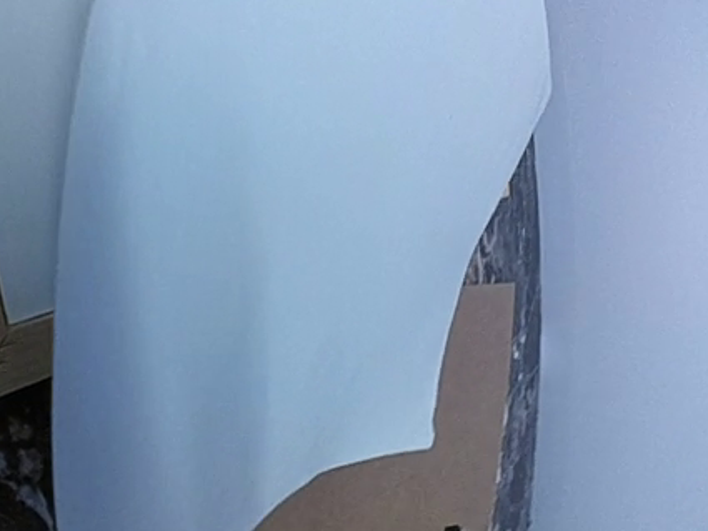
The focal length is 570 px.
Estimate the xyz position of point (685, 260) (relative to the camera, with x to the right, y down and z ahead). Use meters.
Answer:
(0.392, -0.007, 0.598)

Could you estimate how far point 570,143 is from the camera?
0.65 metres

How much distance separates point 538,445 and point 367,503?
47.3 centimetres

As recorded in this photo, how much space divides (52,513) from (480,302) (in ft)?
1.29

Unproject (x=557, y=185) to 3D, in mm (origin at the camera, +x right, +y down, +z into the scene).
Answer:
(249, -97, 666)

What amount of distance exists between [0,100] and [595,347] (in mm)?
694

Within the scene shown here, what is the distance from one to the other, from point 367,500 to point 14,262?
280 millimetres

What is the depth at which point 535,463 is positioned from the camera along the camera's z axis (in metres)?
0.75

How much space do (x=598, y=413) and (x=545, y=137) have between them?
1.175 ft

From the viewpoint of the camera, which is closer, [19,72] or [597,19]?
[19,72]

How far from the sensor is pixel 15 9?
0.470 ft

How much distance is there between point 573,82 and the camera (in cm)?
62.6

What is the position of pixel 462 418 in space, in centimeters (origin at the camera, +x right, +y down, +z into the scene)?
(9.6, 13.2, 47.9)

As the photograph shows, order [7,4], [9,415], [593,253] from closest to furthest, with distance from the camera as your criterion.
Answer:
[7,4]
[9,415]
[593,253]

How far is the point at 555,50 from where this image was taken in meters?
0.63

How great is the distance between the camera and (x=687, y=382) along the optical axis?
0.62 m

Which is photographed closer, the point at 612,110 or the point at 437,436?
the point at 437,436

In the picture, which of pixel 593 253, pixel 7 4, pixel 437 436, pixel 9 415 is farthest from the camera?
pixel 593 253

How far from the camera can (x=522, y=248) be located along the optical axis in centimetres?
59.8

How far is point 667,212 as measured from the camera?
600 millimetres

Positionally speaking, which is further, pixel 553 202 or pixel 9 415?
pixel 553 202

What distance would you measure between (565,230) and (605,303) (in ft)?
0.34

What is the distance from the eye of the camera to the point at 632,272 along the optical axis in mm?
637
